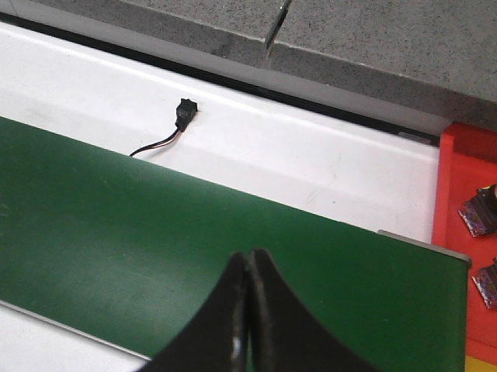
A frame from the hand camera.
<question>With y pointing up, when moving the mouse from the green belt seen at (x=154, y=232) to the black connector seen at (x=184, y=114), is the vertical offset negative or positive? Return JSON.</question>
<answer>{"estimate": "positive"}</answer>
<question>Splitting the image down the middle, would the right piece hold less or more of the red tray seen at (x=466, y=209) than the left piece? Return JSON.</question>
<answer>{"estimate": "more"}</answer>
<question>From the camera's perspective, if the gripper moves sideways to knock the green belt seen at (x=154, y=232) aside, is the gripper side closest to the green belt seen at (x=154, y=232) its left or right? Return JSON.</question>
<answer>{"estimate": "left"}</answer>
